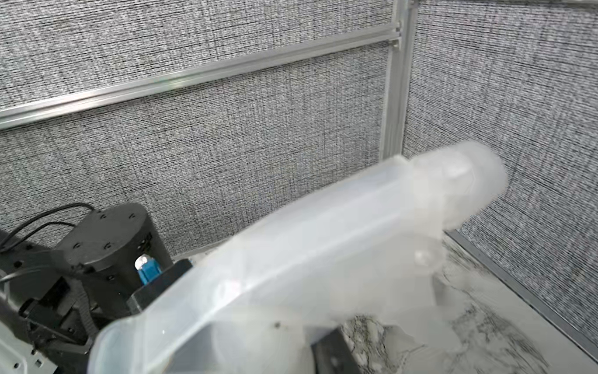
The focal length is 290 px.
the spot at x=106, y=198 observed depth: 0.620 metres.
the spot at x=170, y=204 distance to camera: 0.690 metres.
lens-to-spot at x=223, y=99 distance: 0.611 metres.
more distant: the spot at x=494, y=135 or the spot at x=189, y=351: The spot at x=494, y=135.
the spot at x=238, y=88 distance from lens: 0.612 metres.
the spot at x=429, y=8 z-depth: 0.635 metres.
